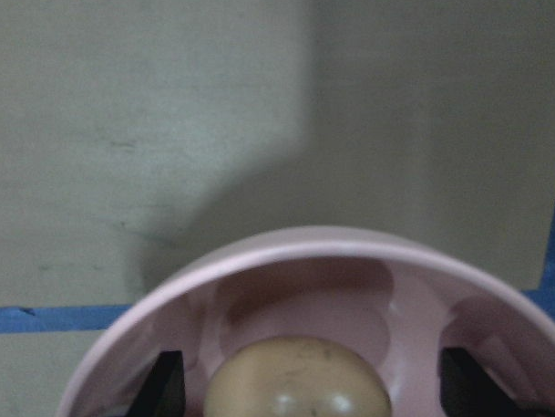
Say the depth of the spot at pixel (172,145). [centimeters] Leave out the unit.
13.4
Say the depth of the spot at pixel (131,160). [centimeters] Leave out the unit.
13.5
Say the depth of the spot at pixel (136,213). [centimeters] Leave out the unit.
14.1
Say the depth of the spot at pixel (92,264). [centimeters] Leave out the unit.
14.6
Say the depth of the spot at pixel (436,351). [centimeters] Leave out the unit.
15.1
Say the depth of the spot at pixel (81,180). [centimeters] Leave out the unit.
13.7
